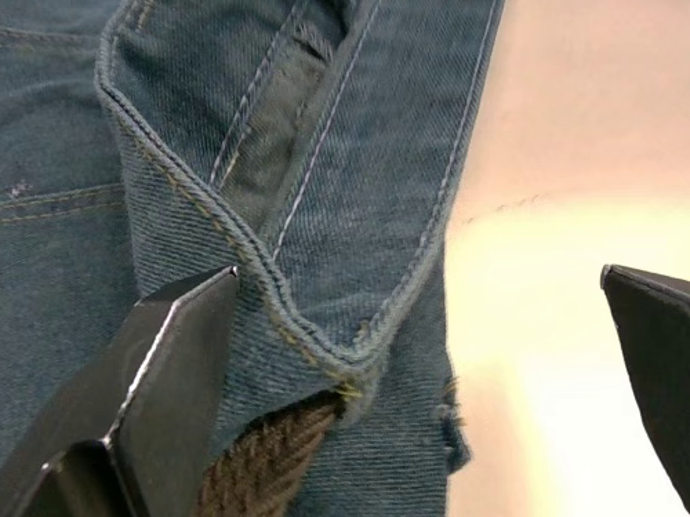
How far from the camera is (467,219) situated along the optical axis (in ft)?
0.556

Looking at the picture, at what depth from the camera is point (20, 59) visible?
0.226m

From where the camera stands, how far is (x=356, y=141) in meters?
0.162

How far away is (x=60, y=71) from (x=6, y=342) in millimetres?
117

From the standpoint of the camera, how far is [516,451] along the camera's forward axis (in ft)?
0.422

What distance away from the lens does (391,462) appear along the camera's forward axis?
0.115 meters

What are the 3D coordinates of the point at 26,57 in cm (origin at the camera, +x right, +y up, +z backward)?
(-12.8, 8.1, -22.6)

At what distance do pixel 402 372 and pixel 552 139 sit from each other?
0.352 feet

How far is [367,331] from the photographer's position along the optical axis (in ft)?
0.363

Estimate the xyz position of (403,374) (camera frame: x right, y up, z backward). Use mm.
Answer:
(13, -26, -127)

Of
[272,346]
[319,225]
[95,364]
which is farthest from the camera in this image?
[319,225]

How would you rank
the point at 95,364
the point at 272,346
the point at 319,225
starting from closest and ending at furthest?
1. the point at 95,364
2. the point at 272,346
3. the point at 319,225

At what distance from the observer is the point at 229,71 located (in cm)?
17.4

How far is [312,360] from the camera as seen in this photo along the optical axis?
0.098 m

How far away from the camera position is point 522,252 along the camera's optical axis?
16.0 centimetres

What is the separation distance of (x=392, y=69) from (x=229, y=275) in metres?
0.113

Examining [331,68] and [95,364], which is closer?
[95,364]

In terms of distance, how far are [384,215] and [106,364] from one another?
8.9 centimetres

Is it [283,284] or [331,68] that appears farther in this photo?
[331,68]

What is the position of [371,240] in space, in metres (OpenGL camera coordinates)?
(0.007, 0.005, -0.140)

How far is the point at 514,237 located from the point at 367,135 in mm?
53

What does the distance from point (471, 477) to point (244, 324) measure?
0.066 metres
